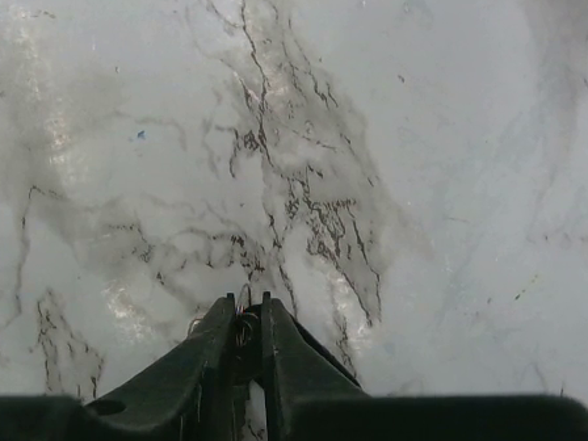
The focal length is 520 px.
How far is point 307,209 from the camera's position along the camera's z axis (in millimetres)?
157

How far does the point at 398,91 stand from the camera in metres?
0.159

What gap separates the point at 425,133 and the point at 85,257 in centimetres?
11.0

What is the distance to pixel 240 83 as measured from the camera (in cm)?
15.5

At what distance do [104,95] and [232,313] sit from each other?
2.95 inches

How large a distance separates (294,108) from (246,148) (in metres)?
0.019

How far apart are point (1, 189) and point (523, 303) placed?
163 mm

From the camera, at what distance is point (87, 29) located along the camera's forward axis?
152 mm

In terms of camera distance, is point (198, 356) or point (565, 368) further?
point (565, 368)

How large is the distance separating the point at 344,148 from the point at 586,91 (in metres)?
0.077

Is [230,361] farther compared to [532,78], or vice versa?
[532,78]

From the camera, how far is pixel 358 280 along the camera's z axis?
15.8 centimetres

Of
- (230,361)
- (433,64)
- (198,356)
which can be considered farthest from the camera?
(433,64)

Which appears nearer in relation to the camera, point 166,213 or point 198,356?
point 198,356

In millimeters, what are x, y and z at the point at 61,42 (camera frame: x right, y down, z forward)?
(-69, -53, 151)

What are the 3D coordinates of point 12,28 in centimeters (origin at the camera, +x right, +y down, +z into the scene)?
(-8.3, -5.7, 15.0)

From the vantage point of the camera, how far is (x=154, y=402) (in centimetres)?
7.6

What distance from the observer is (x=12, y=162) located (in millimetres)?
150

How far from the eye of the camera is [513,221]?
0.162 m

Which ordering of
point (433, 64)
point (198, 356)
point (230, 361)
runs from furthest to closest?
point (433, 64)
point (230, 361)
point (198, 356)

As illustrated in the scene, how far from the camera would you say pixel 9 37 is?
0.150 meters

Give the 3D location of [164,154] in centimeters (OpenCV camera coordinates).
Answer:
(-3.9, -2.0, 15.3)

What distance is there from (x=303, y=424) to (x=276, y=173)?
0.398ft
